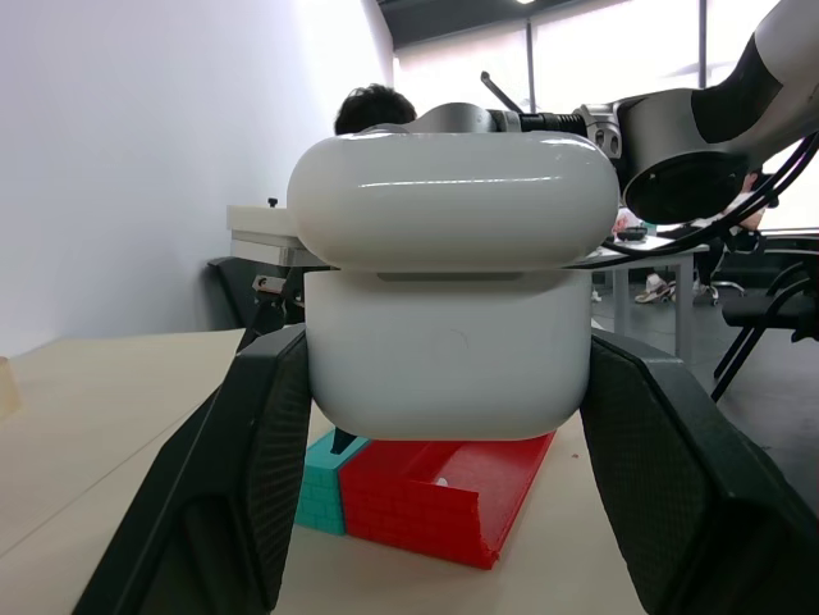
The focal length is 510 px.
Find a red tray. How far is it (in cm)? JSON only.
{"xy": [458, 522], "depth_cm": 23.2}
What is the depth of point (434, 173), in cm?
7.4
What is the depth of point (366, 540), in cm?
26.3
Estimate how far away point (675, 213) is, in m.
0.34
